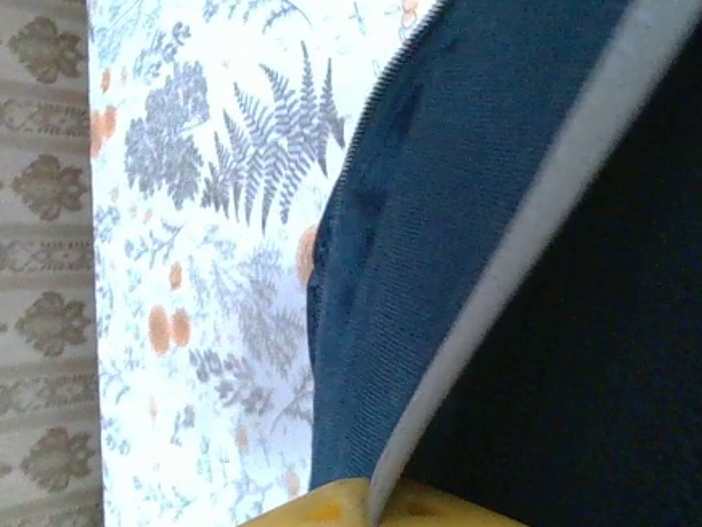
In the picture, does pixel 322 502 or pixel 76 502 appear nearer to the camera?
pixel 322 502

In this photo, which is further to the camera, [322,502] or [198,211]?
[198,211]

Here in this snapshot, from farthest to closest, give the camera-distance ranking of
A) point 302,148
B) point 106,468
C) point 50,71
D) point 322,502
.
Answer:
point 50,71
point 106,468
point 302,148
point 322,502

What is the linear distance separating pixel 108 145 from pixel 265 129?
263mm

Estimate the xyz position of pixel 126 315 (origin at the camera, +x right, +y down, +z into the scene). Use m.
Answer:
(-0.195, 0.045, 0.547)

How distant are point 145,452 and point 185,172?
0.24m

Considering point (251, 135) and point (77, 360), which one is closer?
point (251, 135)

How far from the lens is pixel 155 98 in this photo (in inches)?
19.30

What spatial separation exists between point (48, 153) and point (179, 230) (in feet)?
0.92

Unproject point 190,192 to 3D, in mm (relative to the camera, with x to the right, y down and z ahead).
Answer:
(-114, -51, 448)

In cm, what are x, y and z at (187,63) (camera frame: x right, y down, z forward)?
(-11.6, -14.2, 44.7)

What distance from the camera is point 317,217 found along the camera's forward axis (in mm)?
337

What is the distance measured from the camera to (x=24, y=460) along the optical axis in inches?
24.90

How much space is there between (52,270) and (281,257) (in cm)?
39.8

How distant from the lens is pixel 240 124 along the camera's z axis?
0.39 metres

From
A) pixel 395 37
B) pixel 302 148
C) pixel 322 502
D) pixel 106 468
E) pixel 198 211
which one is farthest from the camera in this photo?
pixel 106 468

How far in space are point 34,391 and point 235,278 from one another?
36.4 cm

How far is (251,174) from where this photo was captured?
0.39 metres

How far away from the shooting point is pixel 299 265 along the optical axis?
0.35 m

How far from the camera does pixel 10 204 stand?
629 mm

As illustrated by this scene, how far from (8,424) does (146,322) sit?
23.6 cm

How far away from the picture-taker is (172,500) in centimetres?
48.7

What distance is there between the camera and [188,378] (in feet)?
1.51
